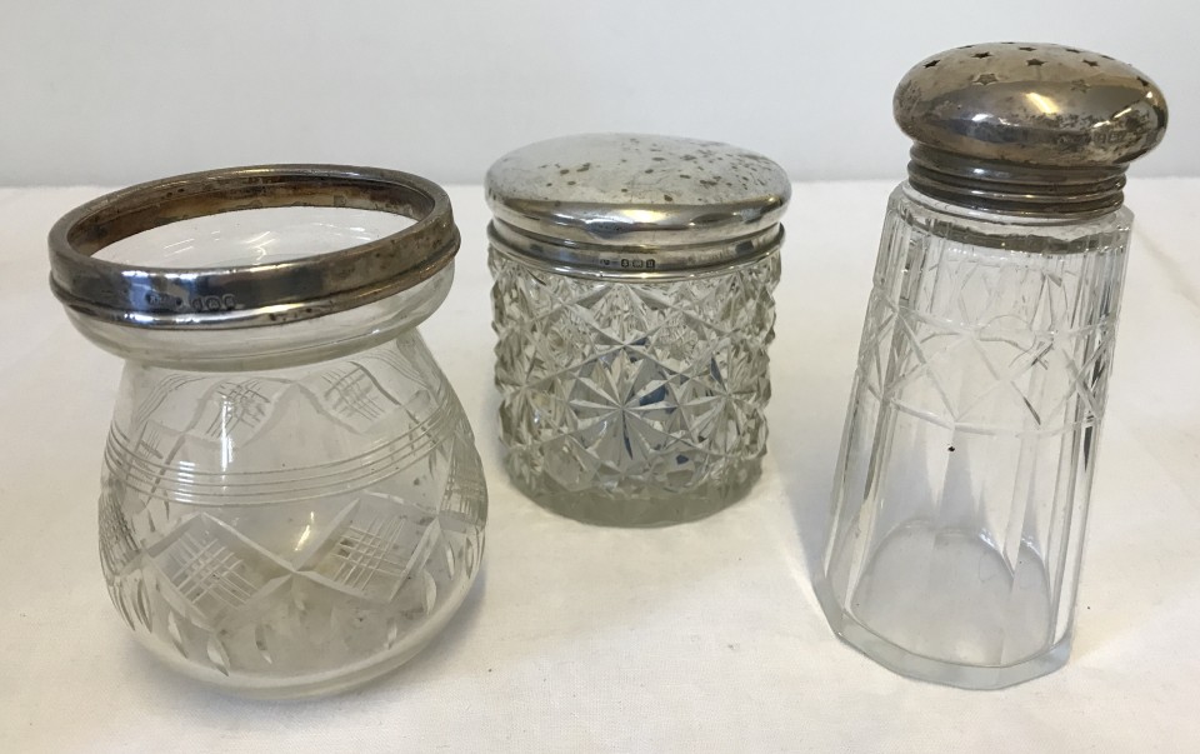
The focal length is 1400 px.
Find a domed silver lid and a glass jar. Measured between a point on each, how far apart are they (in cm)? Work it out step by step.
Domed silver lid: at (635, 204), depth: about 34.0 cm
Glass jar: at (986, 364), depth: about 32.3 cm
Difference in the image plane: about 9.0 cm
Depth difference = 34.0 - 32.3 = 1.7 cm
Distance = sqrt(difference in the image plane^2 + depth difference^2) = sqrt(9.0^2 + 1.7^2) = 9.2 cm
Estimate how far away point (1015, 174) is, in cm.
28.5
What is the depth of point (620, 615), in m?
0.34
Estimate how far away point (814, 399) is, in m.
0.46
